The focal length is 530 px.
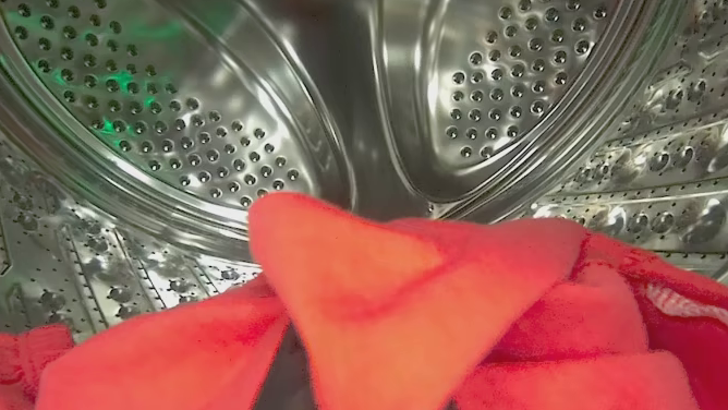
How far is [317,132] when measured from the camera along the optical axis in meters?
0.409

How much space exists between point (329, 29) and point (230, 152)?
124 mm

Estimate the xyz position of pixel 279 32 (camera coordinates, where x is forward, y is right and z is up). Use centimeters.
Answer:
(37.2, -5.9, 12.0)

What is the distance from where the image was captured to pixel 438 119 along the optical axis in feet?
1.356

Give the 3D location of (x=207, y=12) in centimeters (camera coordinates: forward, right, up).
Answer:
(37.2, -10.9, 13.5)

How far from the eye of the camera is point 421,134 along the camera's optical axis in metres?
0.415

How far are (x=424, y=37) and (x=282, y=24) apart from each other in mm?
99

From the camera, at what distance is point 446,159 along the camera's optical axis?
43.0cm

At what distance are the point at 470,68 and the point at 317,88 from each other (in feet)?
0.371

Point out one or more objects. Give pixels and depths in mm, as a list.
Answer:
- drum (179,111): 401 mm

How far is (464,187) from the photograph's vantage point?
0.441 metres

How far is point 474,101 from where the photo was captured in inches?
15.99

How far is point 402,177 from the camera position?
0.429m

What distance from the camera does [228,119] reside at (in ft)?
1.335
